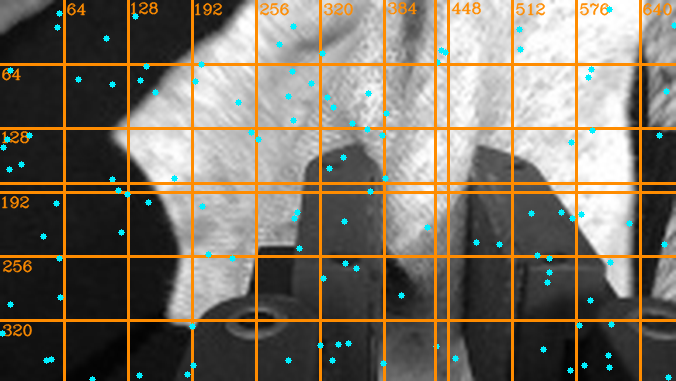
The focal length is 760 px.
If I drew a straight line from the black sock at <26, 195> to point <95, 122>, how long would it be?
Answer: approximately 2.1cm
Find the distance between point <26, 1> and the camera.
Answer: approximately 18.5cm
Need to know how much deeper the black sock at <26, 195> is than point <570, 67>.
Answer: approximately 3.5cm
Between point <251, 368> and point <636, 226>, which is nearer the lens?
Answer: point <251, 368>
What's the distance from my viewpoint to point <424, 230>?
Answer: approximately 10.5cm
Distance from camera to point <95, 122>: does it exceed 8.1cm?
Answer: yes
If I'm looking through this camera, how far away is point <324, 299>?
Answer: approximately 8.3cm
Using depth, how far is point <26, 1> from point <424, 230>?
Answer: approximately 12.9cm
